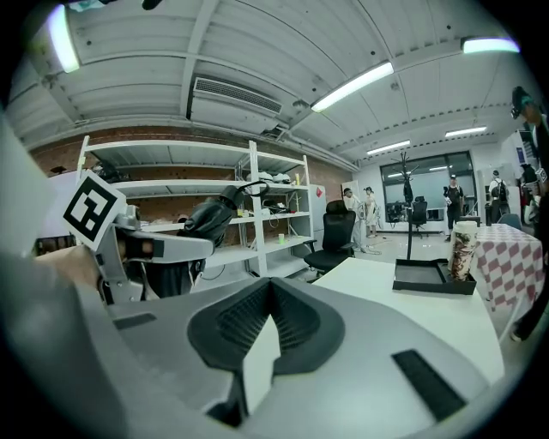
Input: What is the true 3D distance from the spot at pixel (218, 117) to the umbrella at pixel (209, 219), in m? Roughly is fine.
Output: 2.2 m
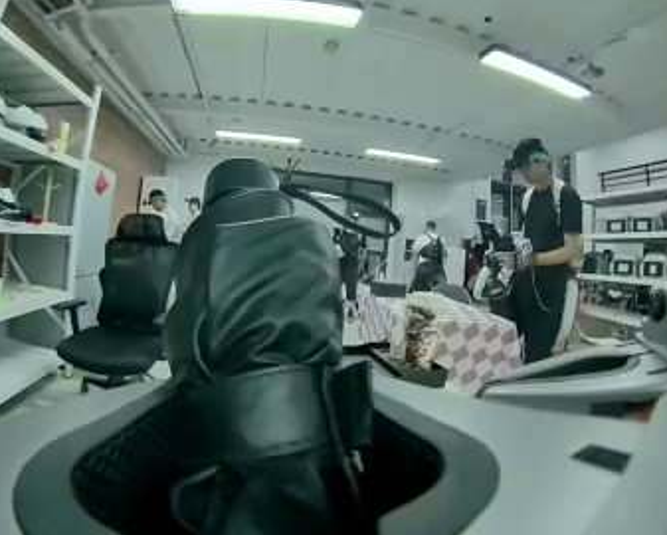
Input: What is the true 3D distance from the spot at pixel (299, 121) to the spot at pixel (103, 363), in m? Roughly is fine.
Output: 3.6 m
